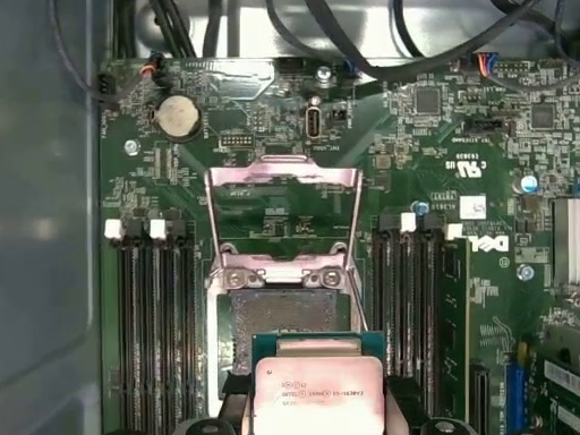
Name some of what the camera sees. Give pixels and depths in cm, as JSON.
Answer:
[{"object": "cpu", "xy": [317, 425], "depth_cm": 14.8}, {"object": "dark open socket", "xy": [284, 323], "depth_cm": 22.1}]

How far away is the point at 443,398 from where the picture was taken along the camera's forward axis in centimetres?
21.7

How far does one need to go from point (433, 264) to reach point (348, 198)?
0.173ft

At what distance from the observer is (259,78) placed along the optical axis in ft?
0.74

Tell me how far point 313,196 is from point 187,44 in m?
0.10

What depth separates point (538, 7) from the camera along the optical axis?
22.6 cm

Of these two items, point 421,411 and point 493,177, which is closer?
point 421,411

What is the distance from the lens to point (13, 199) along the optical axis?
6.24 inches

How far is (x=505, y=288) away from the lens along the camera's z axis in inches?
8.88

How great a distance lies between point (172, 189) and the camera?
22.5cm

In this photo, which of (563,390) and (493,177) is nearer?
(563,390)

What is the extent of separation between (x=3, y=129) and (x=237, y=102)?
105mm

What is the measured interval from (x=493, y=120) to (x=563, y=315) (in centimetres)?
10.6

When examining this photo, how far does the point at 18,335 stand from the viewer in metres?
0.16

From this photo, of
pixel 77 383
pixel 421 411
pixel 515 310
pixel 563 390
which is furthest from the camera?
pixel 515 310

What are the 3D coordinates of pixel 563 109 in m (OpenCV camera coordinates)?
(0.139, -0.055, 0.226)

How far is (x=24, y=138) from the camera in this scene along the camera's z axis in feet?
0.55

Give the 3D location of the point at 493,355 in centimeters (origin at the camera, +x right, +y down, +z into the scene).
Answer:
(10.4, 7.0, 22.6)
